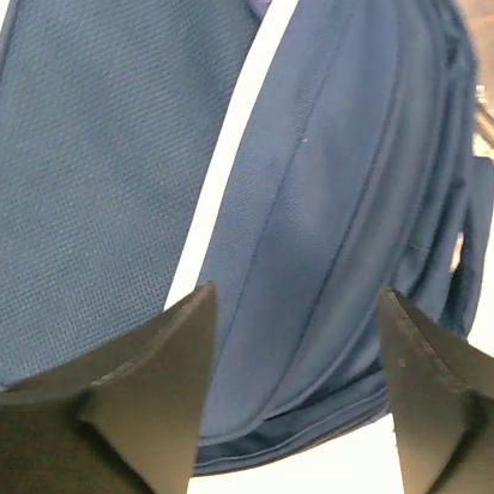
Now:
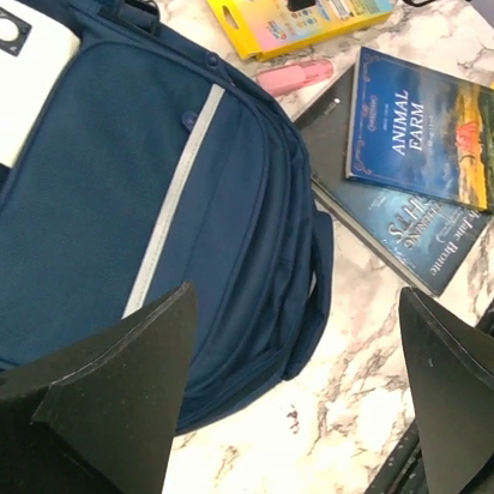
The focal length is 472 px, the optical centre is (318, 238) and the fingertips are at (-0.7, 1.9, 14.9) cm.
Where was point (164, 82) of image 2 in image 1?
out of view
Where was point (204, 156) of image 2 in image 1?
[286, 66]
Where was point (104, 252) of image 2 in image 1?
[128, 230]
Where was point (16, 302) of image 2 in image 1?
[8, 307]
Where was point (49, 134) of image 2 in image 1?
[32, 33]
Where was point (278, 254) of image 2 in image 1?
[409, 239]
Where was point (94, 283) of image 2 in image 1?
[115, 276]
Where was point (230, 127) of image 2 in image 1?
[339, 8]
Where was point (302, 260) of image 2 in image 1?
[445, 248]
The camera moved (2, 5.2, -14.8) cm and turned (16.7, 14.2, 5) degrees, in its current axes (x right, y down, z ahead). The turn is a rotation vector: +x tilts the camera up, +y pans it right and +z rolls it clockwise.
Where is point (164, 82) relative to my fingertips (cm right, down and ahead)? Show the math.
Match in image 1: out of view, so can't triangulate
Depth by eye ≈ 35.3 cm
Right of the camera ≈ -11.6 cm
Down from the camera ≈ -11.8 cm
From the fingertips = (right, down, depth) - fingertips = (-11.6, -11.8, 35.3) - (-0.7, 1.9, 14.9) = (-10.9, -13.7, 20.4) cm
Would the fingertips close on that exact spot? no
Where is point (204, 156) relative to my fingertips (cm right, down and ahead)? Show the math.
Match in image 1: (286, 66)
Lens distortion: small
With the camera's turn undone = (286, 66) rotated by (-16.7, -14.2, -5) degrees = (160, 215)
Shift in y = 215 - 156 = 59 px
Pixels from centre = 215 - 238 = -23 px
Depth = (focal length × move down - pixels from centre × move ahead) / shift = (472 × 5.2 - (-23) × (-14.8)) / 59 = (2454.4 - 340.4) / 59 = 2114 / 59 = 35.8 cm
Right of the camera = (x - centre x) × depth / focal length = (204 - 318) × 35.8 / 472 = -8.6 cm
Down from the camera = (y - centre y) × depth / focal length = (156 - 238) × 35.8 / 472 = -6.2 cm
From the fingertips = (right, down, depth) - fingertips = (-8.6, -6.2, 35.8) - (-0.7, 1.9, 14.9) = (-7.9, -8.1, 20.9) cm
Would the fingertips close on that exact spot? no
